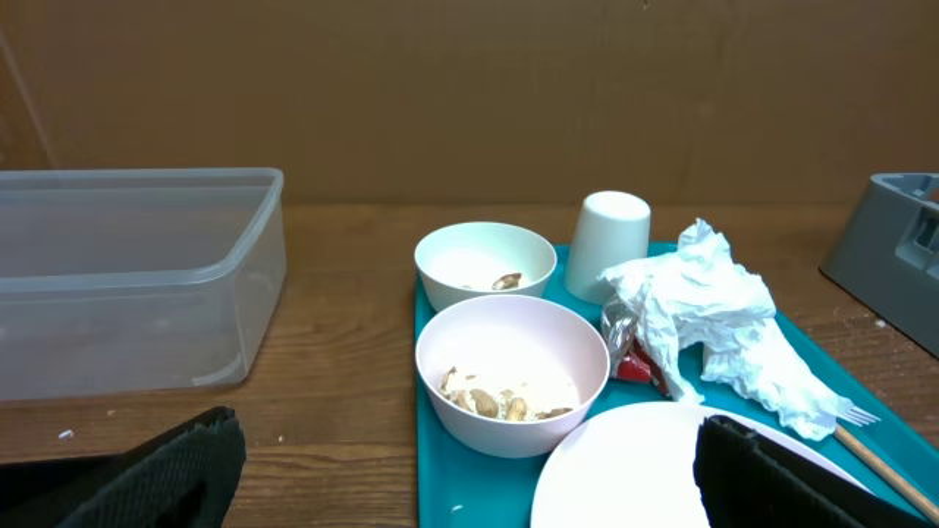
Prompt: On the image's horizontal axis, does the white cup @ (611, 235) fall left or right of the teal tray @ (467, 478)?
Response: Right.

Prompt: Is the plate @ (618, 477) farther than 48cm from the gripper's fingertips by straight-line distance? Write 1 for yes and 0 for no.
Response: 0

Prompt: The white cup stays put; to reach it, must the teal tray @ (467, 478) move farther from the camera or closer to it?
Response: Farther.

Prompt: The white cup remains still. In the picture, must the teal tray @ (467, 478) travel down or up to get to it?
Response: Up.

